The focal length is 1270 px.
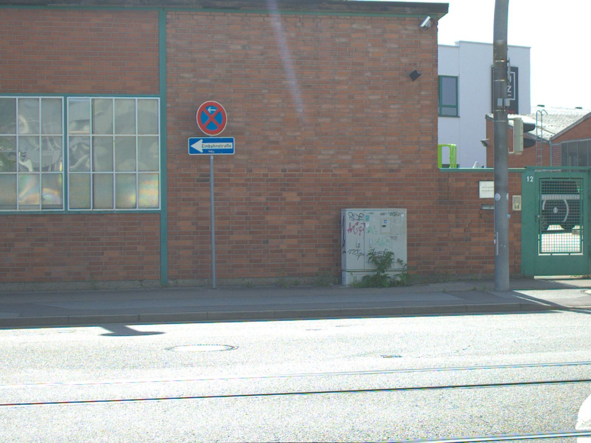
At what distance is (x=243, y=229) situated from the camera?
22.4 metres

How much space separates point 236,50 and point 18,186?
14.6ft

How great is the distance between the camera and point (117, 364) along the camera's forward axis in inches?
493

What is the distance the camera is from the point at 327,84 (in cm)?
2265

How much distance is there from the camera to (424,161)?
23.0 metres

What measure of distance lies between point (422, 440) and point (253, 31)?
15.3m

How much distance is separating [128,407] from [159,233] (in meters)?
12.6

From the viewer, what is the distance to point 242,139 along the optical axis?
72.0 feet

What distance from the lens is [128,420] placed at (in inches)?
351

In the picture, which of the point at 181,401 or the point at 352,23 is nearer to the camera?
the point at 181,401

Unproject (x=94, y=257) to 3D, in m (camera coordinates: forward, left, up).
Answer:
(21.95, 3.48, -0.61)

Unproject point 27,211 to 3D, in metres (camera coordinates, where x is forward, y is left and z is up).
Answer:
(21.74, 4.59, 0.17)

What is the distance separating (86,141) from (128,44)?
6.04ft

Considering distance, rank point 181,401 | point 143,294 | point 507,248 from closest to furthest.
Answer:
1. point 181,401
2. point 143,294
3. point 507,248

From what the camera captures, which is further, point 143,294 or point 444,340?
point 143,294

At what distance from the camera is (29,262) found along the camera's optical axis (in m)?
21.8

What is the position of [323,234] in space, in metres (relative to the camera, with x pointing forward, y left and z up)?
(22.68, -0.51, -0.23)

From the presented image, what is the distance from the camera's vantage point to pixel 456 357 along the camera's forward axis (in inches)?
503

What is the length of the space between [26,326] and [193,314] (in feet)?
7.86

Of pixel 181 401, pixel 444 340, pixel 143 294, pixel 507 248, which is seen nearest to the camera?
pixel 181 401

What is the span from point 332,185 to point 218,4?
148 inches

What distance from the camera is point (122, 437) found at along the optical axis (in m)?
8.30

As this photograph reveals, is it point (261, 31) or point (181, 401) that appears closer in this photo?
point (181, 401)
